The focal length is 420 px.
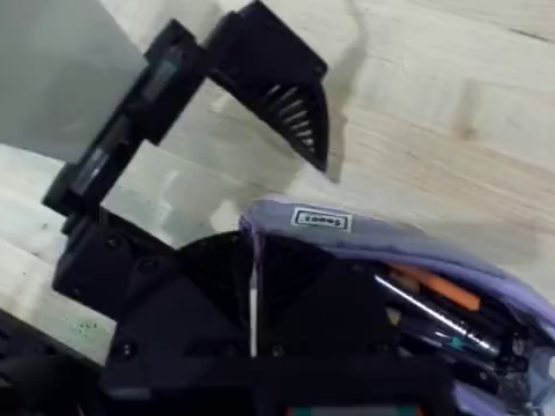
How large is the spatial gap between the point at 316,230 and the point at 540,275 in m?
0.17

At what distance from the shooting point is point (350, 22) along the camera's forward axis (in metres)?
0.35

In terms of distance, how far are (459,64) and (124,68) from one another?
27.1cm

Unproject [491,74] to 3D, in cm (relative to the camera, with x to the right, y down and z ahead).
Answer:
(16.3, -10.2, 33.2)

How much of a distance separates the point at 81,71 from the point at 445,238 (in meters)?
0.28

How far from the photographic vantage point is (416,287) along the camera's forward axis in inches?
11.61

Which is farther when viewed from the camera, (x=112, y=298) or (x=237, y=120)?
(x=237, y=120)

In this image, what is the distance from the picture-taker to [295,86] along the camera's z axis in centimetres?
22.8

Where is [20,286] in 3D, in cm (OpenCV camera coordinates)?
(-24.1, 7.3, 38.2)

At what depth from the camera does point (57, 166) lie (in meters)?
0.38

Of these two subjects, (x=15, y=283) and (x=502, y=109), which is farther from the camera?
(x=15, y=283)

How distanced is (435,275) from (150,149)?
25.2 cm

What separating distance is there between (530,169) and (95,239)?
303 millimetres

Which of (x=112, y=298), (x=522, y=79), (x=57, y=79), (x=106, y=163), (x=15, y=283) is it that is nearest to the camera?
(x=57, y=79)

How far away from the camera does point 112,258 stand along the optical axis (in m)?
0.21

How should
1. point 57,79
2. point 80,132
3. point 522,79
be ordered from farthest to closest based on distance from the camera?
point 522,79
point 80,132
point 57,79

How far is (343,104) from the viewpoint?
0.35 m

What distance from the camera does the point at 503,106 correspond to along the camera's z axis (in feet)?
1.08

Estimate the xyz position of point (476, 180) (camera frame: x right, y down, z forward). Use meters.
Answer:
(0.149, -0.021, 0.328)

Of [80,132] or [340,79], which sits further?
[340,79]

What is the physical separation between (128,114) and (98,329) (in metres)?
0.25

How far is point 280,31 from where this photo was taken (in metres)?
0.21

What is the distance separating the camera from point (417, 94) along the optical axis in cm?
33.9
